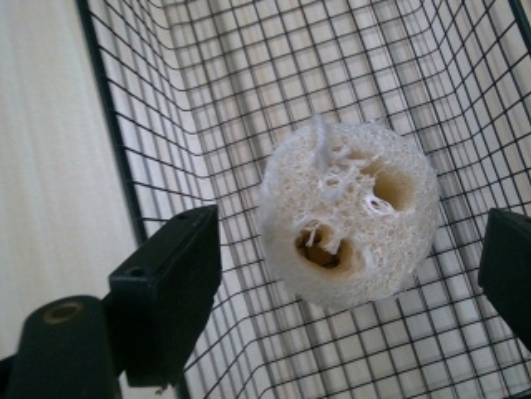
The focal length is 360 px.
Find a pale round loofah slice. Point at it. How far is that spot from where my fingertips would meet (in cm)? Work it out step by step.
Where the fingertips would meet: pixel (343, 220), depth ~ 11.2 cm
Pale round loofah slice: pixel (347, 206), depth ~ 11.5 cm
Ahead = object depth - fingertip depth = 11.5 - 11.2 = 0.3 cm
Right of the fingertips ~ 0.2 cm
Down from the fingertips ~ -0.4 cm
Straight-line distance = sqrt(ahead**2 + right**2 + down**2) = sqrt(0.3**2 + 0.2**2 + (-0.4)**2) = 0.5 cm
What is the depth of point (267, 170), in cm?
11.1
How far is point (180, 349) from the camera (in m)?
0.074
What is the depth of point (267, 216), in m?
0.111
